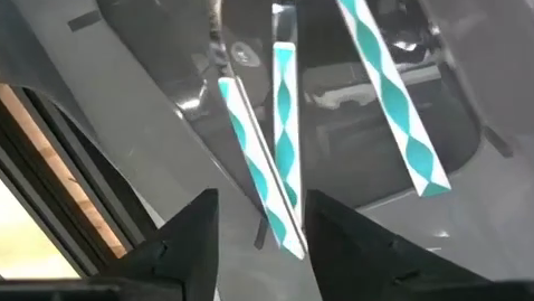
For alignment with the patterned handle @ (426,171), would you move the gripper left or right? right
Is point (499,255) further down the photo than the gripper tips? yes
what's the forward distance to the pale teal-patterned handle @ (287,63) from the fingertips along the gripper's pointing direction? 2.0 cm
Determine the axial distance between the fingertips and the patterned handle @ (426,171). 4.8 cm
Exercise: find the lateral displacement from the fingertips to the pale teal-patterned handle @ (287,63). right: 0.8 cm
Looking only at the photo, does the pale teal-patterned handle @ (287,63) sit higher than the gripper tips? yes
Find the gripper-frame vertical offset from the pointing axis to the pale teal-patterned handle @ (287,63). up: 3.9 cm
